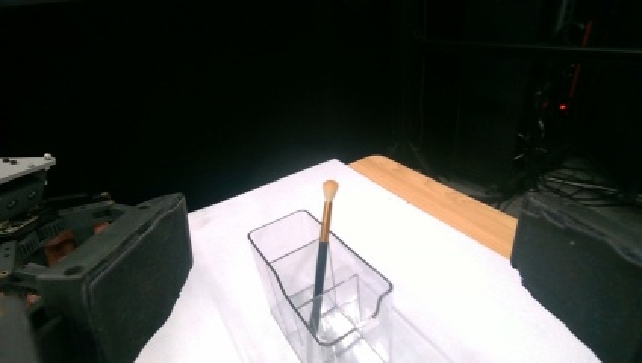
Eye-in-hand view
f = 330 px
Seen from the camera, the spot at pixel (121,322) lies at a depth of 6.1 cm.
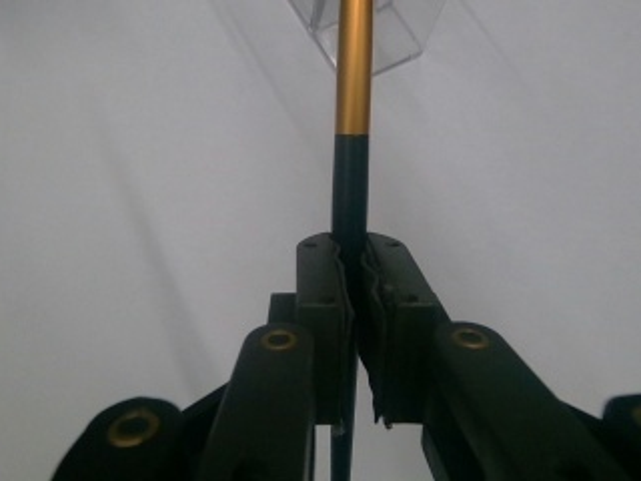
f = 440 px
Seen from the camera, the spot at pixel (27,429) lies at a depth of 20.1 cm.
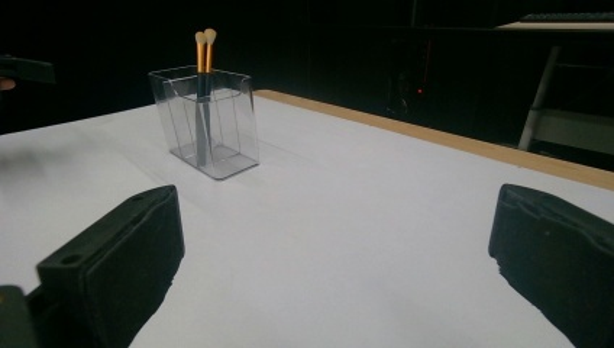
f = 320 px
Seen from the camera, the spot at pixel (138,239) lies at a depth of 6.8 cm.
